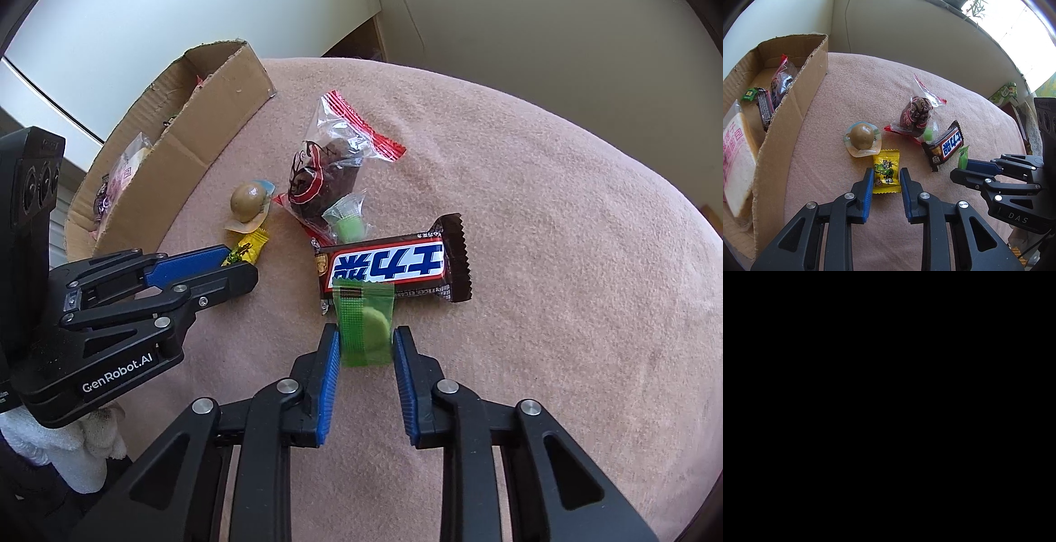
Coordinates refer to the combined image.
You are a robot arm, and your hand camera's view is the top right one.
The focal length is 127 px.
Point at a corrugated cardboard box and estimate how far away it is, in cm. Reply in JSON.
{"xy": [792, 116], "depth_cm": 9.1}
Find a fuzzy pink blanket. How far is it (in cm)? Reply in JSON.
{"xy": [869, 84], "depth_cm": 17.4}
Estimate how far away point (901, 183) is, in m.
0.104
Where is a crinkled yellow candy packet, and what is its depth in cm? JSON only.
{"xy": [887, 172], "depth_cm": 11.9}
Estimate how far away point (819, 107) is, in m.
0.139
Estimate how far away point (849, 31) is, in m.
0.413
